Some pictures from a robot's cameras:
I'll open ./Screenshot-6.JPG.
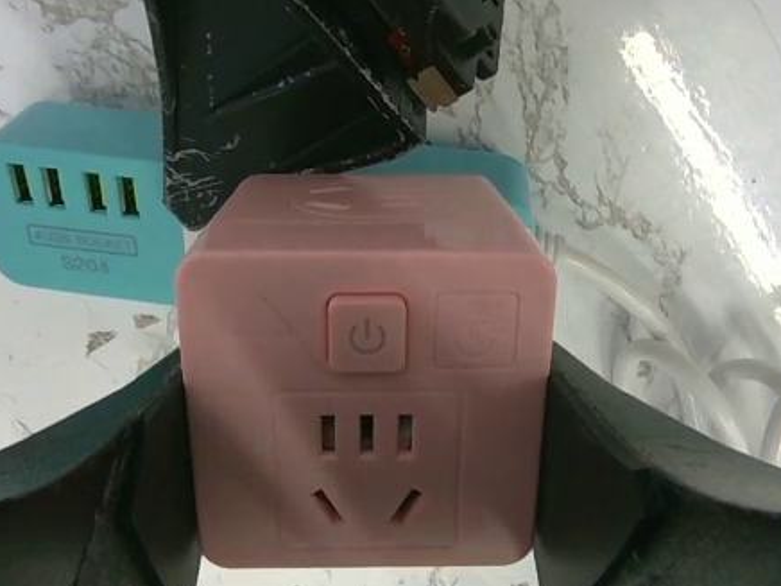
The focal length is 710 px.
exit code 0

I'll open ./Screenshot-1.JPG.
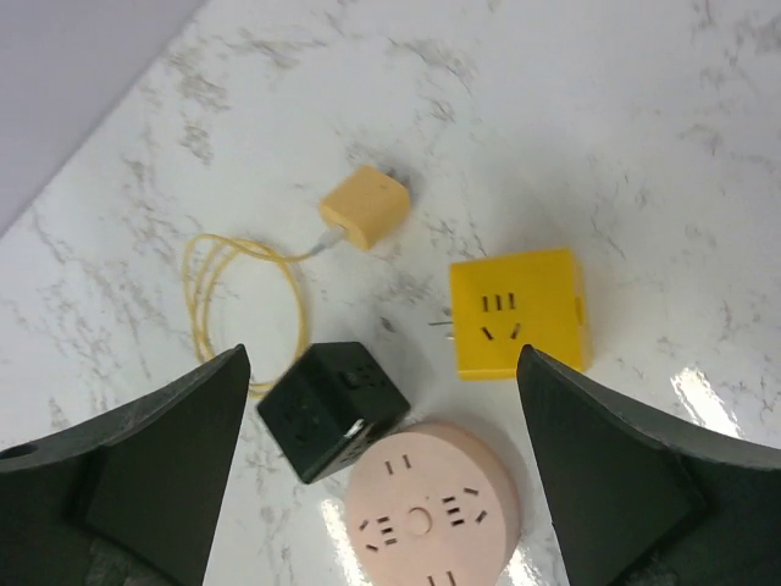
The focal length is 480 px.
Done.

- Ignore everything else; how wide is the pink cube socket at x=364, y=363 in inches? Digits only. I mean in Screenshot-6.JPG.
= 2.2
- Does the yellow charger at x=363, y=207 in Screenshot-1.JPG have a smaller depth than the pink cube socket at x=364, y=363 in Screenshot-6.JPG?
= no
